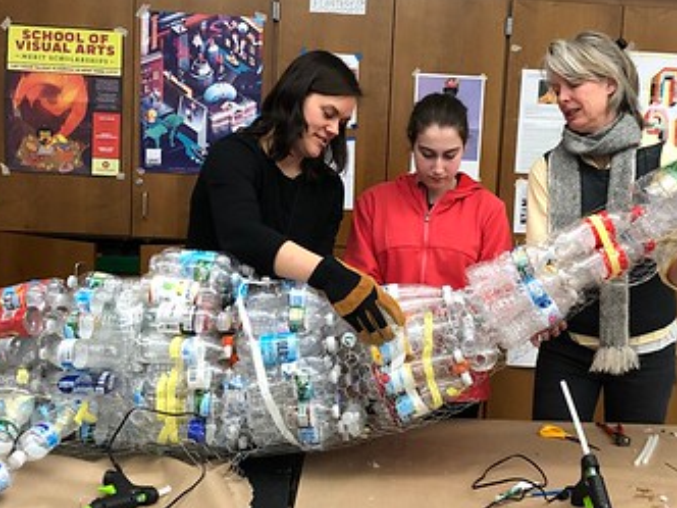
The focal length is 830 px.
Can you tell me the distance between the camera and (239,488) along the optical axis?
4.89ft

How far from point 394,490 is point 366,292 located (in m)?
0.37

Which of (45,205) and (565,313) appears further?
(45,205)

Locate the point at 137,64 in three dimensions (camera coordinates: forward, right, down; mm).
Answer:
(3058, -723, -685)

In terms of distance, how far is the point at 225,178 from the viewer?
5.80 feet

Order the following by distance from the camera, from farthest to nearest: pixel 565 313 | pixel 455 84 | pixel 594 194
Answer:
pixel 455 84
pixel 594 194
pixel 565 313

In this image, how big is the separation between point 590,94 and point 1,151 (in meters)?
2.20

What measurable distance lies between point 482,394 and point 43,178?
6.64 ft

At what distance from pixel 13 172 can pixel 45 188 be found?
0.13 meters

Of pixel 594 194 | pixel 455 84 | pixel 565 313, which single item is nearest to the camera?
pixel 565 313

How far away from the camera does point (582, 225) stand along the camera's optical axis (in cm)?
157

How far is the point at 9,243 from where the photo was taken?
3133 mm

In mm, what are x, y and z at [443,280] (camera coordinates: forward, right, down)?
(2087, 267, 67)

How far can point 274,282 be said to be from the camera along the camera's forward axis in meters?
1.66

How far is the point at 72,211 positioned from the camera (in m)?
3.11

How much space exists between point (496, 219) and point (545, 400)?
48 cm

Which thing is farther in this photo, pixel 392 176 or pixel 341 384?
pixel 392 176

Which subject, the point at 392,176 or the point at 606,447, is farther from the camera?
the point at 392,176

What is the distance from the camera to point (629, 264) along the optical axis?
1.55 metres

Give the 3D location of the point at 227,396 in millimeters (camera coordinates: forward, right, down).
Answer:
(1576, -209, 270)

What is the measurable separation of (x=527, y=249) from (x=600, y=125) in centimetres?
44

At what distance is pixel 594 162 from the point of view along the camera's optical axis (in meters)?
1.87

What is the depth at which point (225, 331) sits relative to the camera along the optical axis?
5.26ft
